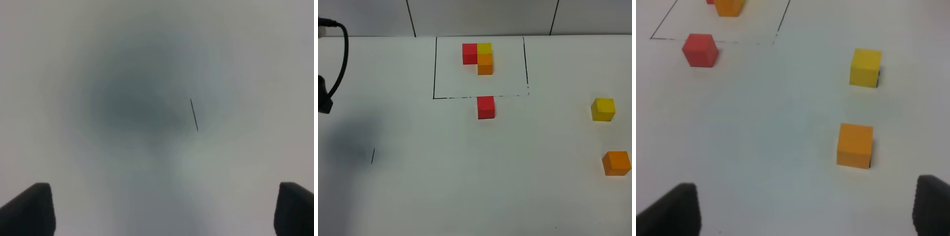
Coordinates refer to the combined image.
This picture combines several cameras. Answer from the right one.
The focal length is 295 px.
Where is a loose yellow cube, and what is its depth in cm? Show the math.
Pixel: (865, 68)
Edges: (862, 86), (867, 49)
Apparent size = √((867 - 862)² + (86 - 49)²) = 37 px
Real size ≈ 5.3 cm
Distance from the camera = focal length × real size / apparent size = 295 × 5.3 / 37 = 42.3 cm
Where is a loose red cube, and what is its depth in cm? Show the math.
Pixel: (699, 50)
Edges: (682, 50), (718, 50)
Apparent size = 718 - 682 = 36 px
Real size ≈ 6.1 cm
Distance from the camera = focal length × real size / apparent size = 295 × 6.1 / 36 = 50.0 cm
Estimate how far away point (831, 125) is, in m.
0.41
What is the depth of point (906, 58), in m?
0.48
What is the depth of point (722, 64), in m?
0.50
